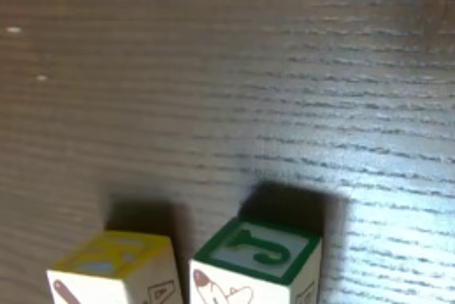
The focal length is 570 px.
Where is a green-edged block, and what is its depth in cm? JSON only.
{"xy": [262, 250], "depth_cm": 16.2}
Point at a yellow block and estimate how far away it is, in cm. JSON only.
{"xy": [118, 252], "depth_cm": 18.4}
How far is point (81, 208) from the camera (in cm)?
20.4
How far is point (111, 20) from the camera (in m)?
0.172
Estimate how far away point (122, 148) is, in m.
0.188
